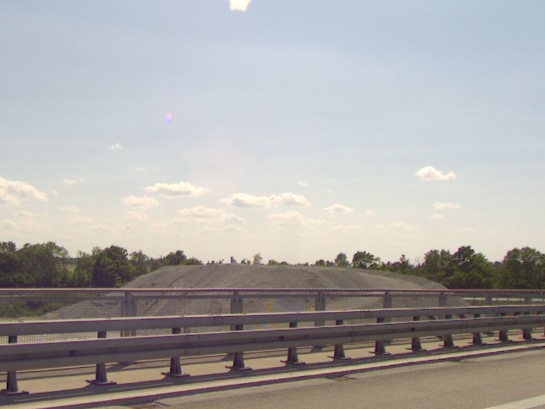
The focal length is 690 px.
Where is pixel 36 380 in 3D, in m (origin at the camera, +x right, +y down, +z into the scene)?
(-2.96, 2.13, 8.30)

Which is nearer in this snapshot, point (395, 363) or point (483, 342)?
point (395, 363)

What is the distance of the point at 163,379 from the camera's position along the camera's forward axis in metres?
9.24

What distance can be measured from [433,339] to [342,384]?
6.76 metres

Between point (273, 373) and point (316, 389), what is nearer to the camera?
point (316, 389)

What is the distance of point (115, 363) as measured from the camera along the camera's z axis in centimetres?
980

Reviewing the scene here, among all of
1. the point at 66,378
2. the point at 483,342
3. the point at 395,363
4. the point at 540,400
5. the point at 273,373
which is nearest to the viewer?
the point at 66,378

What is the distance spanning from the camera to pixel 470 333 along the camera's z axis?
18.4 metres

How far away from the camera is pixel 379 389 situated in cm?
971

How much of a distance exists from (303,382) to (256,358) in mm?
1589

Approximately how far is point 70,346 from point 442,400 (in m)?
4.63

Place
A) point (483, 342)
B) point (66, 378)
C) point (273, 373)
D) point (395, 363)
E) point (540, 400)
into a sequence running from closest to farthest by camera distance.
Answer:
point (66, 378)
point (540, 400)
point (273, 373)
point (395, 363)
point (483, 342)

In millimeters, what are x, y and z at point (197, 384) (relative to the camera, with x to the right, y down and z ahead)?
(-977, 2266, 8997)

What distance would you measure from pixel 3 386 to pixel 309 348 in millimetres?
6742

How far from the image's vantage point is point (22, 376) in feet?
27.6

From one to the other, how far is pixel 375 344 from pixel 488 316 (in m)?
3.14

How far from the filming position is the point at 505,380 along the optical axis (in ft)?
36.6

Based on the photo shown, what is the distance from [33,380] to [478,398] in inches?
222

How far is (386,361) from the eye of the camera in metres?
12.5

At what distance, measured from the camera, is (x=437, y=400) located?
9061 millimetres

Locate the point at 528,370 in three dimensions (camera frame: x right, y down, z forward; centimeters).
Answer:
(411, 268, 1245)

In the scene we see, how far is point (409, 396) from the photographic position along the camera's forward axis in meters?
9.26

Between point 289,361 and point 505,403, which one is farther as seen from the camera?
point 289,361
